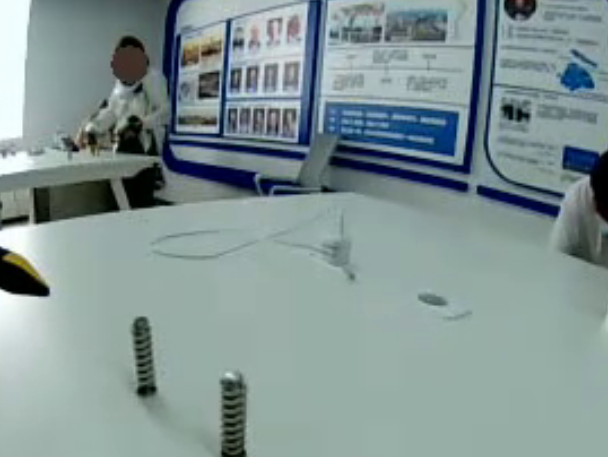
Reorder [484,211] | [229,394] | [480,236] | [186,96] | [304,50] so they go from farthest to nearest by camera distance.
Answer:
[186,96] → [304,50] → [484,211] → [480,236] → [229,394]

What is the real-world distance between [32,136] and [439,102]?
3764 millimetres

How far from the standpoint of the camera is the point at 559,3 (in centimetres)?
187.9

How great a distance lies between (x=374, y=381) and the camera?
14.51 inches

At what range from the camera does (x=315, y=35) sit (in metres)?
3.14

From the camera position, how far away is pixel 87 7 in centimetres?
422.7

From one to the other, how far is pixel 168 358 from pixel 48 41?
485.6 cm

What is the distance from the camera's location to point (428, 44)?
2.48 metres

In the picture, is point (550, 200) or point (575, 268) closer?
point (575, 268)

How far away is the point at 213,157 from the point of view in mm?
4304

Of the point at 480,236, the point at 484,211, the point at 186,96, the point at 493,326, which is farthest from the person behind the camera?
the point at 186,96

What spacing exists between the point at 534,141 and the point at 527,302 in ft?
5.85

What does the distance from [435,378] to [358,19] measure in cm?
288.0

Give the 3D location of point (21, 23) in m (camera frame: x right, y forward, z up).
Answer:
(-2.701, 3.799, 2.182)

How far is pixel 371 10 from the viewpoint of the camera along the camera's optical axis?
108.39 inches

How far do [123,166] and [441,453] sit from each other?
2.33m

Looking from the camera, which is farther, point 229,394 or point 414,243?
point 414,243

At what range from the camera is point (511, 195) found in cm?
223.1

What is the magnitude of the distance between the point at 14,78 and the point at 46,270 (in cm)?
440.2

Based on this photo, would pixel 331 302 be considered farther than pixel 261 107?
No

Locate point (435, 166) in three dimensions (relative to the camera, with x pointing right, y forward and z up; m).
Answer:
(0.718, 2.565, 0.363)

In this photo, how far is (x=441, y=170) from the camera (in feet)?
8.31

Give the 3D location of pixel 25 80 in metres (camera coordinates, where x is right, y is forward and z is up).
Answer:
(-2.674, 3.976, 1.603)
